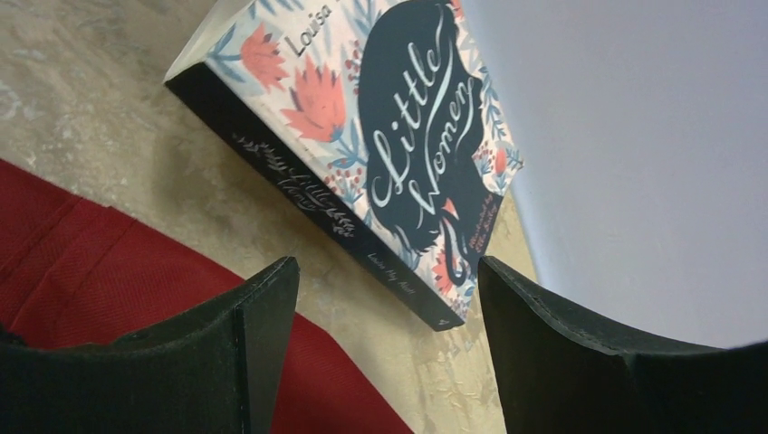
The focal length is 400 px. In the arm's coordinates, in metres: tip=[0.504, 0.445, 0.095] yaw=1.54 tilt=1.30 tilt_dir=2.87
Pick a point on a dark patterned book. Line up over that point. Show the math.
Dark patterned book: at (340, 88)
Going straight down, the gripper lands at: (289, 287)
Gap right in the picture ≈ -0.030 m, after correcting for the viewing angle (in raw pixels, the point is right of the landing spot)
Gap up in the picture ≈ 0.061 m
Picture right, in the arm's axes = (cos(yaw), sin(yaw)) = (cos(1.54), sin(1.54)) = (0.031, 1.000)
Picture up, in the arm's axes = (-sin(yaw), cos(yaw)) = (-1.000, 0.031)
Move = gap right · picture right + gap up · picture up = -0.030 · (0.031, 1.000) + 0.061 · (-1.000, 0.031) = (-0.062, -0.028) m
Goal = tip + move = (0.504, 0.445) + (-0.062, -0.028) = (0.442, 0.417) m
Distance to move = √((-0.062)² + (-0.028)²) = 0.068 m
Lined up before the move (within 0.02 m)? 0.068 ≥ 0.02, so no
